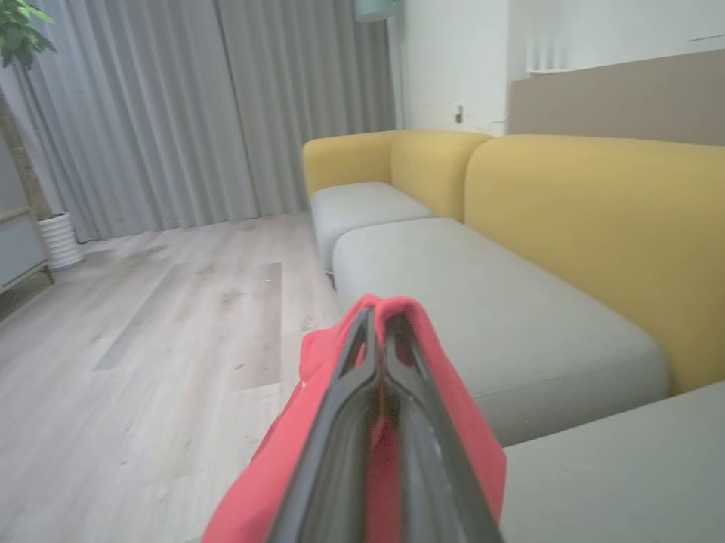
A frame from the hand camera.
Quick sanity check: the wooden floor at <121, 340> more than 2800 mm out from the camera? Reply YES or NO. NO
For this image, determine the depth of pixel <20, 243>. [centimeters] Pixel <20, 243> sits about 222.0 cm away.
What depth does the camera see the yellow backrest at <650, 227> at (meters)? 0.758 m from the camera.
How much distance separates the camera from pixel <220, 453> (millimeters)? Close to 993 mm.
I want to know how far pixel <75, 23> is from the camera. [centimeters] Approximately 281.8 cm.
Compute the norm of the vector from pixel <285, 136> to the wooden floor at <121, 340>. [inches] About 92.3 in apart.
